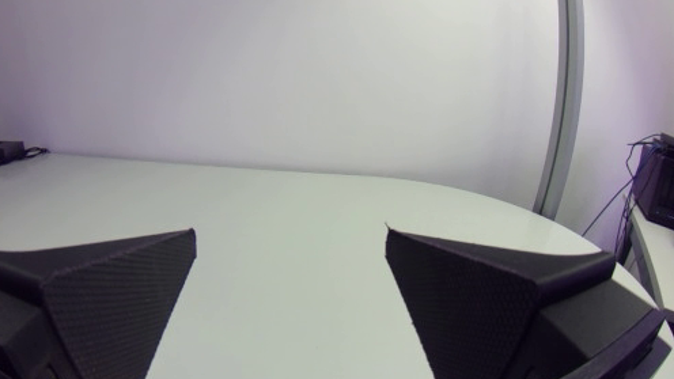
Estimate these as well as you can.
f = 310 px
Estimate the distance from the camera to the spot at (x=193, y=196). Approx. 58.3 centimeters.
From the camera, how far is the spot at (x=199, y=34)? Approx. 64.9 centimeters.
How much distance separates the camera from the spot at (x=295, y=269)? Approx. 40.6 centimeters.
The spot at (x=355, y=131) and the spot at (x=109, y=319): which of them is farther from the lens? The spot at (x=355, y=131).
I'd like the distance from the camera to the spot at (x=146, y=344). Approx. 6.9 centimeters.
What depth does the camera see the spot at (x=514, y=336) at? Approx. 5.2 centimeters.
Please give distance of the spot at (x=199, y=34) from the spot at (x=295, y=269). Approx. 62.1 centimeters.
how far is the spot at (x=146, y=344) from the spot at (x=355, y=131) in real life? Approx. 72.9 centimeters.
